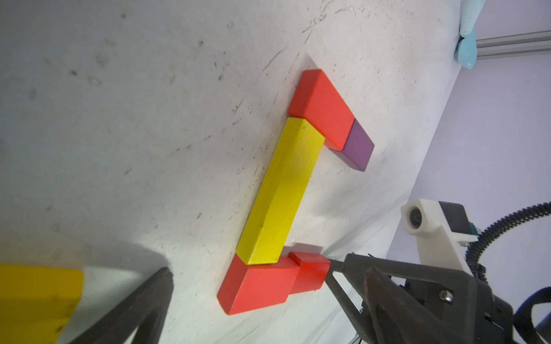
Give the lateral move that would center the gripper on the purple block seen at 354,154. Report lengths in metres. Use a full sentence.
Seen from the wrist camera, the purple block seen at 354,154 is offset from the fingertips by 0.076 metres to the right.
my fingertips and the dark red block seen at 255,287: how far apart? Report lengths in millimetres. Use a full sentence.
The gap from the gripper tips to the dark red block seen at 255,287 is around 38 millimetres.
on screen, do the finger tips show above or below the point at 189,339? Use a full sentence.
The finger tips appear above the point at 189,339 in the shot.
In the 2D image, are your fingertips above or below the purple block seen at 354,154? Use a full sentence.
In the 2D image, the fingertips are below the purple block seen at 354,154.
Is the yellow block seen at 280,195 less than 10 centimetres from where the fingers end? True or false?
True.
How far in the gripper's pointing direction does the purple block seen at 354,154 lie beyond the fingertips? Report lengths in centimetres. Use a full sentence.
Depth-wise, along the approach, the purple block seen at 354,154 lies in front of the fingers by 9.8 centimetres.
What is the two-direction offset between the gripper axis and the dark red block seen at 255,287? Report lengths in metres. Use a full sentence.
The sideways and vertical offset from the gripper's axis to the dark red block seen at 255,287 is 0.010 metres to the left and 0.032 metres down.
